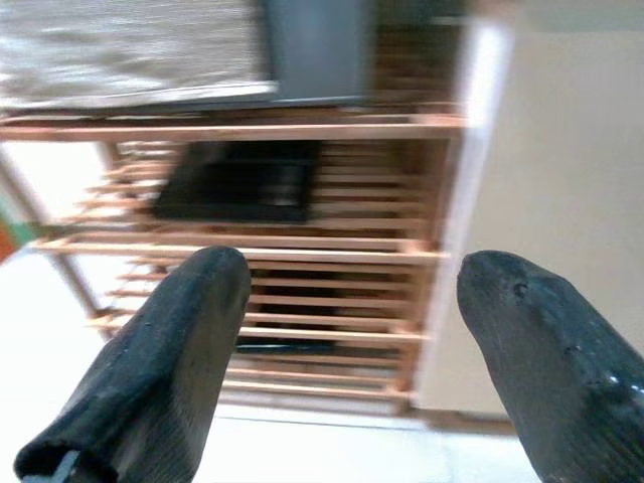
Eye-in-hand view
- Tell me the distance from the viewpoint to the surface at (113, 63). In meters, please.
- 0.410 m
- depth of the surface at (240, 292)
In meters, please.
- 0.099 m
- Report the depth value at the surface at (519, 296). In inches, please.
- 2.9 in
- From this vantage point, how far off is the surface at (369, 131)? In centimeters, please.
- 42.1 cm
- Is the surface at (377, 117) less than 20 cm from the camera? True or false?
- False
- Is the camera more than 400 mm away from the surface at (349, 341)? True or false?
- True
